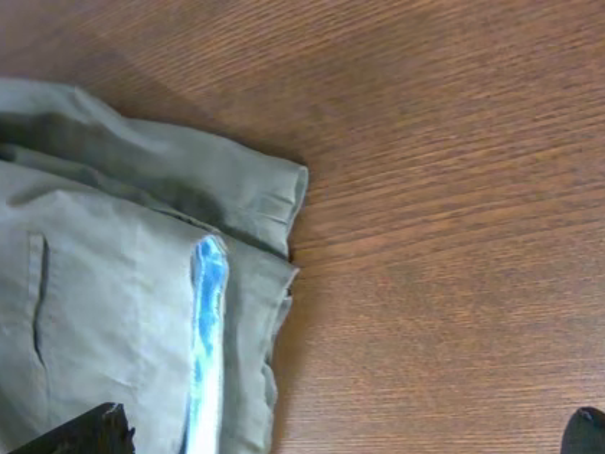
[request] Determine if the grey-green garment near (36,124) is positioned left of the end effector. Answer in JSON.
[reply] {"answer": true}
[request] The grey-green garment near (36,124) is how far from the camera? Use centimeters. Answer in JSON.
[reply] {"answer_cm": 27}
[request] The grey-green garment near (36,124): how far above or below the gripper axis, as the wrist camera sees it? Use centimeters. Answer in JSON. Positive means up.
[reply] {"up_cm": 3}
